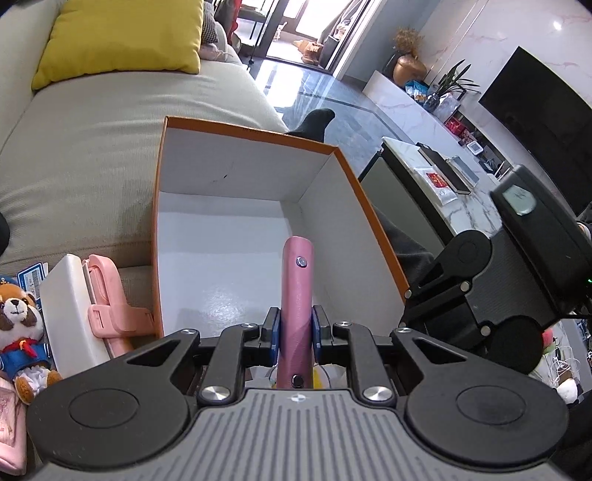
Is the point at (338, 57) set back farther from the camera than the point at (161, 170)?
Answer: Yes.
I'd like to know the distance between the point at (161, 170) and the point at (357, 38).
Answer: 268.1 cm.
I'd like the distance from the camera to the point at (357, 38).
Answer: 201.4 cm.
